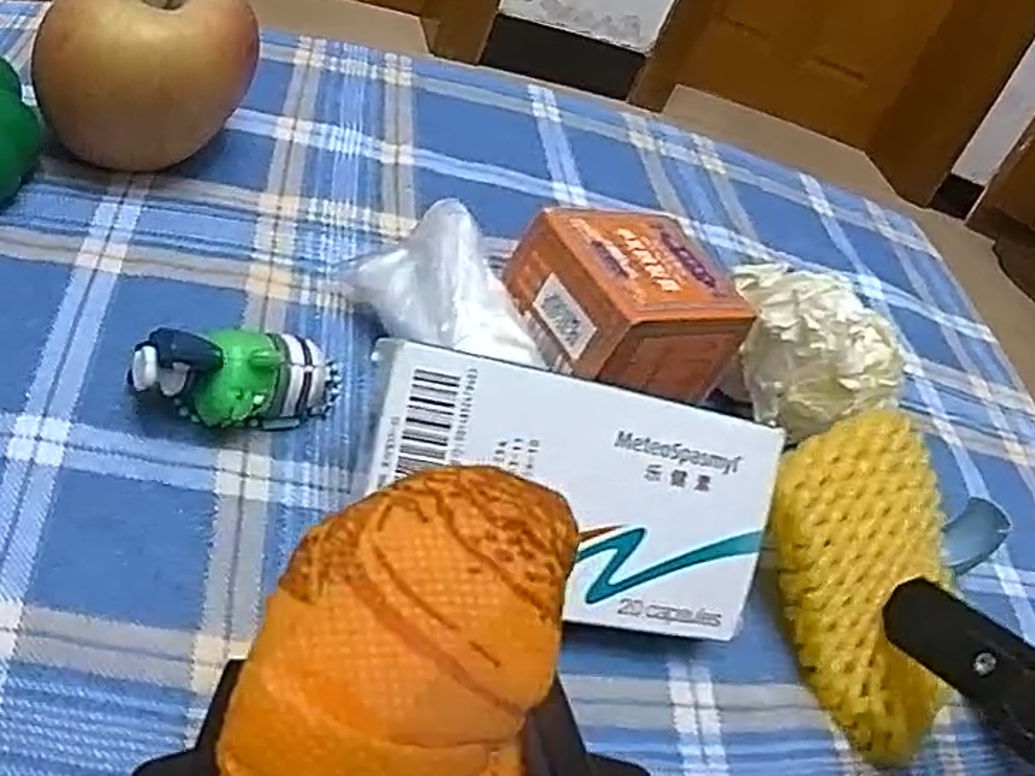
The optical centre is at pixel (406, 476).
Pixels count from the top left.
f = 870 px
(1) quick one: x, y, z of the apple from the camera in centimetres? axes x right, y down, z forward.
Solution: (-7.0, -11.0, 21.4)
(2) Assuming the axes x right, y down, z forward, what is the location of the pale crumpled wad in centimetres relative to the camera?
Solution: (11.3, -3.1, 21.7)
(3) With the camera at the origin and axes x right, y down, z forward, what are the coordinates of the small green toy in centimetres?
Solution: (-3.6, -1.9, 18.4)
